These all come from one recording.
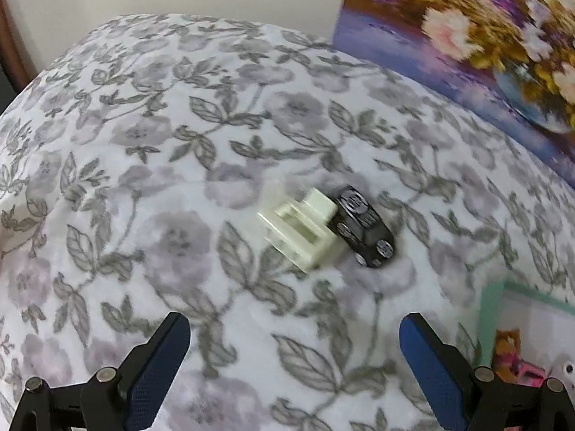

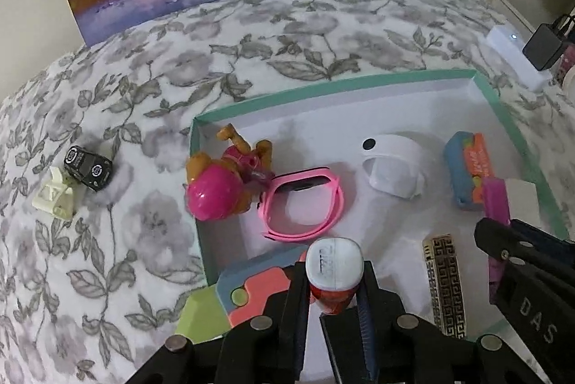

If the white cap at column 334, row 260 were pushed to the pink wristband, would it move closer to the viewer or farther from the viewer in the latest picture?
farther
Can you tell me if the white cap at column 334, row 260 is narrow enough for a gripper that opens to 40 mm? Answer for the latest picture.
yes
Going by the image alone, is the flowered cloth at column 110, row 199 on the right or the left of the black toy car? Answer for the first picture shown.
left
